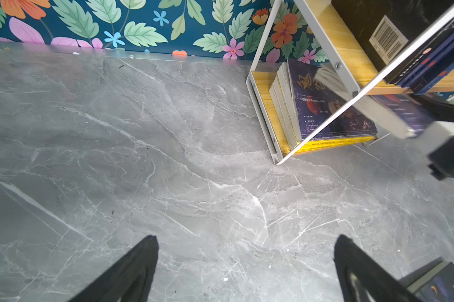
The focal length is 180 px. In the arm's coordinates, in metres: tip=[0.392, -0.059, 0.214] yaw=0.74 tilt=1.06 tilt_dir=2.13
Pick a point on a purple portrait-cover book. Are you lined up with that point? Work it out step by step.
Purple portrait-cover book: at (317, 102)
Spot straight below the gripper: (203, 260)
Offset right in the image ≈ 0.181 m
Offset up in the image ≈ 0.243 m
Image right, in the arm's axes = (cos(yaw), sin(yaw)) = (cos(0.74), sin(0.74)) = (0.738, 0.674)
Image up, in the arm's axes = (-sin(yaw), cos(yaw)) = (-0.674, 0.738)
Move = offset right * image right + offset up * image up = 0.181 * (0.738, 0.674) + 0.243 * (-0.674, 0.738) = (-0.030, 0.301) m
Target = tip + move = (0.392, -0.059) + (-0.030, 0.301) = (0.362, 0.242) m
Length of the move = sqrt((-0.030)^2 + 0.301^2) = 0.302 m
Lined up (within 0.02 m)? 0.302 >= 0.02, so no
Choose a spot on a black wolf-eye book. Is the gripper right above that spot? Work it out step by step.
Black wolf-eye book: at (387, 11)
Spot straight below the gripper: (203, 260)
Offset right in the image ≈ 0.135 m
Offset up in the image ≈ 0.197 m
Image right, in the arm's axes = (cos(yaw), sin(yaw)) = (cos(0.74), sin(0.74)) = (0.738, 0.674)
Image up, in the arm's axes = (-sin(yaw), cos(yaw)) = (-0.674, 0.738)
Move = offset right * image right + offset up * image up = 0.135 * (0.738, 0.674) + 0.197 * (-0.674, 0.738) = (-0.033, 0.236) m
Target = tip + move = (0.392, -0.059) + (-0.033, 0.236) = (0.359, 0.177) m
Length of the move = sqrt((-0.033)^2 + 0.236^2) = 0.238 m
Lined up (within 0.02 m)? 0.238 >= 0.02, so no
